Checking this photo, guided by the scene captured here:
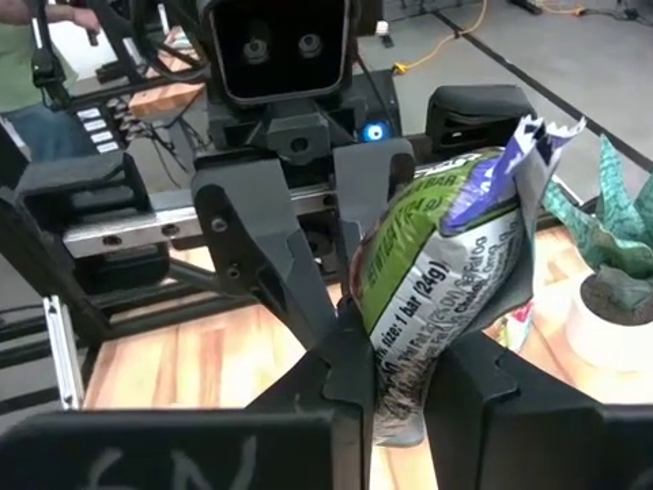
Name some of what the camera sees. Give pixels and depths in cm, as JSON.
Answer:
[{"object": "printed text", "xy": [397, 357], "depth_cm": 8.1}]

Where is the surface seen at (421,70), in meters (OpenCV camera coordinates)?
(0.755, -1.390, 3.464)

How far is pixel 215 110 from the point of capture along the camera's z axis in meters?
0.164

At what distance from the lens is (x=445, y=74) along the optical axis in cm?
329.7

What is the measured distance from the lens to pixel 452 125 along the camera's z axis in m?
0.170

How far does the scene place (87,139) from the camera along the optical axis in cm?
166.4

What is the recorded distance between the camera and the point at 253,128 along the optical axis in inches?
6.35

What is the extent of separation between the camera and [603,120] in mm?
2348

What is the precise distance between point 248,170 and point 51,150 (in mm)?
1828

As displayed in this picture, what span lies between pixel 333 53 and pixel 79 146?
179.0cm

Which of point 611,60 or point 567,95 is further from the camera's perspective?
point 611,60

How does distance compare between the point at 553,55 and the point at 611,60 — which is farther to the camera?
the point at 553,55

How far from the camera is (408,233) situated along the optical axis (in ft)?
0.248

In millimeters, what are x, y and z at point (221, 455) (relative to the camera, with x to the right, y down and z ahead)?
(-8, 17, 36)

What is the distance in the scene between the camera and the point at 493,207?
68 millimetres

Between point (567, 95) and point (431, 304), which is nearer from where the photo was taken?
point (431, 304)

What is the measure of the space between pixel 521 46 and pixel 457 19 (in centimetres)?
109.3

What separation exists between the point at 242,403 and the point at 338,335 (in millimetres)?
507
